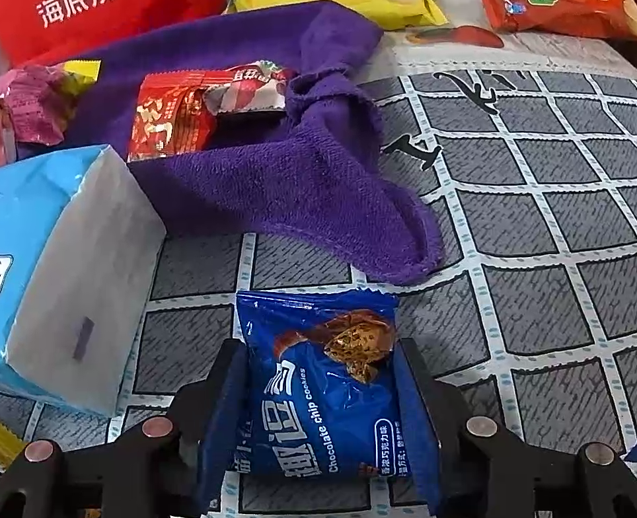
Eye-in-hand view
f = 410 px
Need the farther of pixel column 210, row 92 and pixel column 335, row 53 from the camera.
Pixel column 335, row 53.
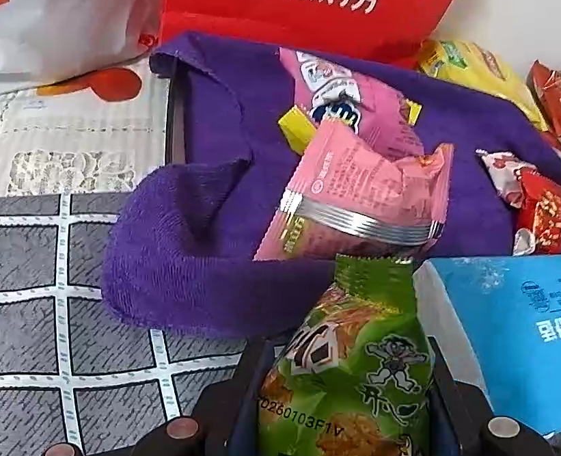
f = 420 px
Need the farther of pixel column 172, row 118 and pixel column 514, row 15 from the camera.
Pixel column 514, row 15.
